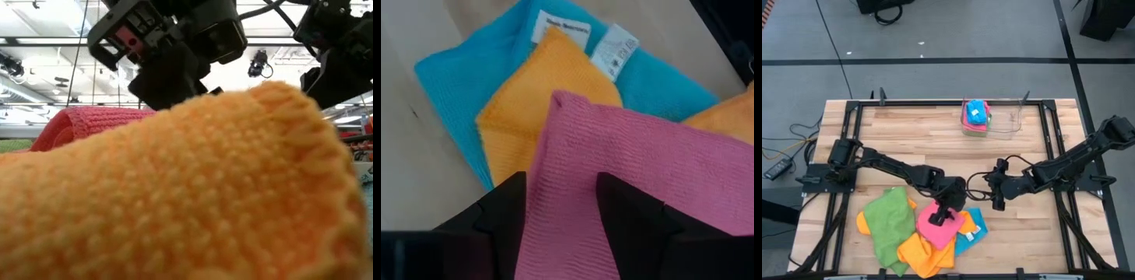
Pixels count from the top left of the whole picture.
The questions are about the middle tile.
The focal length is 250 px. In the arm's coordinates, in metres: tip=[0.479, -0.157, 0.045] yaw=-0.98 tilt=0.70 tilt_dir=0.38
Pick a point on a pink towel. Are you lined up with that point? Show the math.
Pink towel: at (658, 179)
Going straight down, the gripper lands at: (567, 186)
Gap right in the image ≈ 0.042 m
Gap up in the image ≈ 0.004 m
Image right, in the arm's axes = (cos(yaw), sin(yaw)) = (cos(-0.98), sin(-0.98)) = (0.557, -0.830)
Image up, in the arm's axes = (-sin(yaw), cos(yaw)) = (0.830, 0.557)
Move = gap right * image right + gap up * image up = 0.042 * (0.557, -0.830) + 0.004 * (0.830, 0.557) = (0.027, -0.033) m
Goal = tip + move = (0.479, -0.157) + (0.027, -0.033) = (0.506, -0.190) m
Distance to move = sqrt(0.027^2 + (-0.033)^2) = 0.043 m
Lined up (within 0.02 m)? 0.043 >= 0.02, so no
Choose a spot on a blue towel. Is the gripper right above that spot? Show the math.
Blue towel: at (461, 78)
Going straight down, the gripper lands at: (567, 186)
Gap right in the image ≈ -0.055 m
Gap up in the image ≈ 0.066 m
Image right, in the arm's axes = (cos(yaw), sin(yaw)) = (cos(-0.98), sin(-0.98)) = (0.557, -0.830)
Image up, in the arm's axes = (-sin(yaw), cos(yaw)) = (0.830, 0.557)
Move = gap right * image right + gap up * image up = -0.055 * (0.557, -0.830) + 0.066 * (0.830, 0.557) = (0.024, 0.082) m
Goal = tip + move = (0.479, -0.157) + (0.024, 0.082) = (0.503, -0.075) m
Distance to move = sqrt(0.024^2 + 0.082^2) = 0.085 m
Lined up (within 0.02 m)? 0.085 >= 0.02, so no
